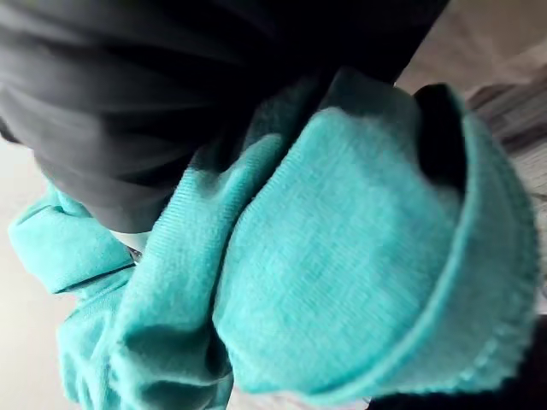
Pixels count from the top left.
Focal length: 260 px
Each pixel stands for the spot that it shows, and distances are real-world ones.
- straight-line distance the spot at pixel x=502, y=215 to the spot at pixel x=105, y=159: 7.8 cm
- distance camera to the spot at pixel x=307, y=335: 4.6 cm
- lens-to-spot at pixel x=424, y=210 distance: 4.3 cm
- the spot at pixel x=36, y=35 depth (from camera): 3.5 cm
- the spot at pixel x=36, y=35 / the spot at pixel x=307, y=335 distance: 6.2 cm
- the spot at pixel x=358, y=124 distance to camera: 4.8 cm
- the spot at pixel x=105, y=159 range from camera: 5.6 cm
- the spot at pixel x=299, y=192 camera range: 4.8 cm
